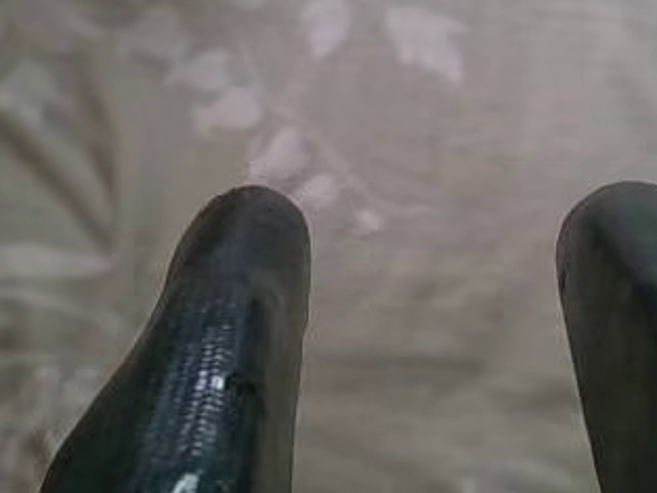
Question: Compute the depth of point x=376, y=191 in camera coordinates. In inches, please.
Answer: 13 in, roughly.

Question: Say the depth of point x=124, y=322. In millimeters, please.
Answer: Its depth is about 303 mm.

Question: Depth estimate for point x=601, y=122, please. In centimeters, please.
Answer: It's roughly 33 cm from the lens.

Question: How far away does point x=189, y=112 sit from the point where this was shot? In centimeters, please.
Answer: Roughly 33 cm.

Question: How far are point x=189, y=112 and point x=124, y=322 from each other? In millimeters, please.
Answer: 87 mm or so.

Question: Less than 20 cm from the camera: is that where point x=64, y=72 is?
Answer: no

